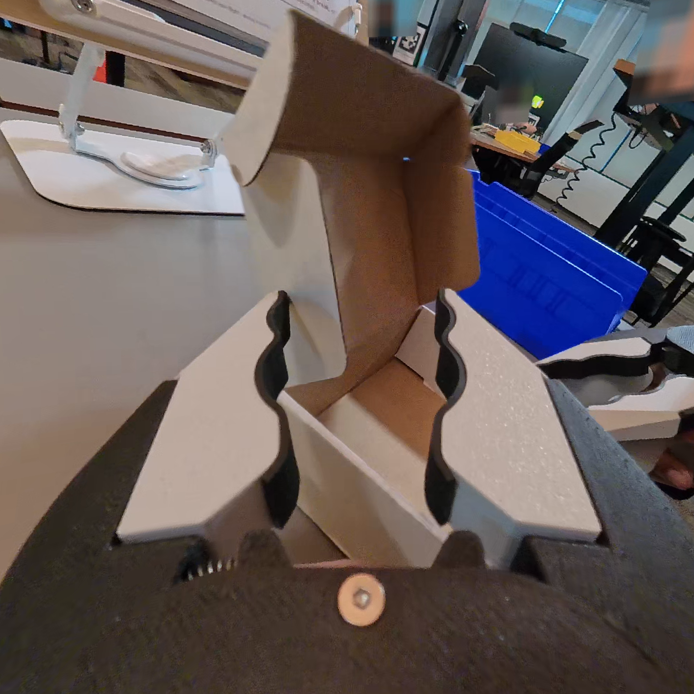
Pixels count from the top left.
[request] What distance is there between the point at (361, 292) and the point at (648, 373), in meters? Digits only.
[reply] 0.22
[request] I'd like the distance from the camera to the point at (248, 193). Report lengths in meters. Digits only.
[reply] 0.14
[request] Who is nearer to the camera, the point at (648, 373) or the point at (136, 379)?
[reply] point at (136, 379)
